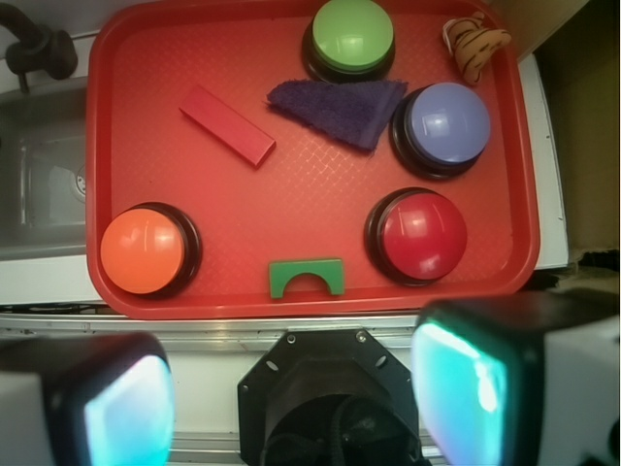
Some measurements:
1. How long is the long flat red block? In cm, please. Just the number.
9.5
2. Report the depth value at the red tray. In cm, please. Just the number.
29.5
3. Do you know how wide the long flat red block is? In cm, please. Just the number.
3.1
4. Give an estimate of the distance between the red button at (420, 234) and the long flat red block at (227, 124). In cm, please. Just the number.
19.6
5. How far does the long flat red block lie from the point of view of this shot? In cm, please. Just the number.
28.9
